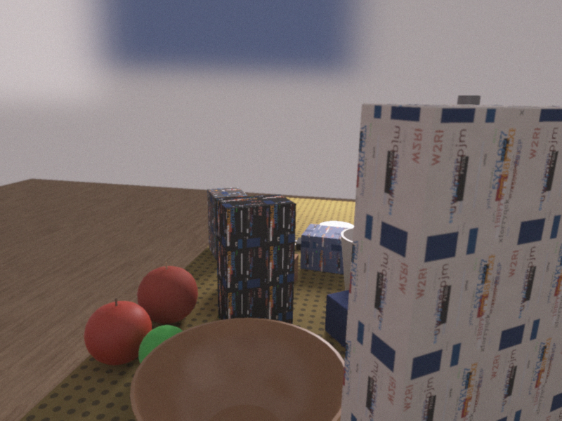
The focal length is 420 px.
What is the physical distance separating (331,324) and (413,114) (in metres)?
0.39

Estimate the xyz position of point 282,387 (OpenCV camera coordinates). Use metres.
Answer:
(0.002, 0.182, 0.432)

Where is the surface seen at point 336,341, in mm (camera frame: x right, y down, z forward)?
(71, 170, 544)

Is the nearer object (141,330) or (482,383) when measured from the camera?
(482,383)

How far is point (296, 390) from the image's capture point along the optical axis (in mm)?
424

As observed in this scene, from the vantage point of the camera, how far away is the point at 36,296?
2.54 m

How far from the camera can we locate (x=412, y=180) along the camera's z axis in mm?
218

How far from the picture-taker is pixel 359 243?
0.875 ft

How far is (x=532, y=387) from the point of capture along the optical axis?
301mm

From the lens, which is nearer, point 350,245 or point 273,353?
point 273,353

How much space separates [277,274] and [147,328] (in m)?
0.17

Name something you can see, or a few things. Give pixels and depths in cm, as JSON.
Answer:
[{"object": "box", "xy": [256, 257], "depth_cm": 53.5}]

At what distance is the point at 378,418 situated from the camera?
265mm

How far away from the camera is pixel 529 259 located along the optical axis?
26.1cm

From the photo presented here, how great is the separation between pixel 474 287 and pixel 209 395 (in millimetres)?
295

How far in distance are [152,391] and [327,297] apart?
252 millimetres

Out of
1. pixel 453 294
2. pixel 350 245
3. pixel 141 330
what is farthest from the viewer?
pixel 350 245

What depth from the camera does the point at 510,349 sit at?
0.907 ft
